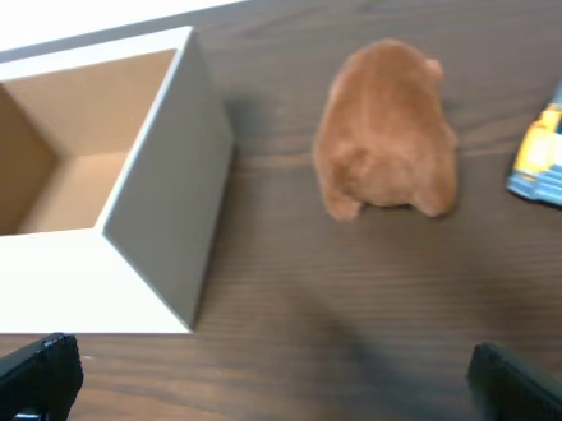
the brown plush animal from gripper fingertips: 17 cm
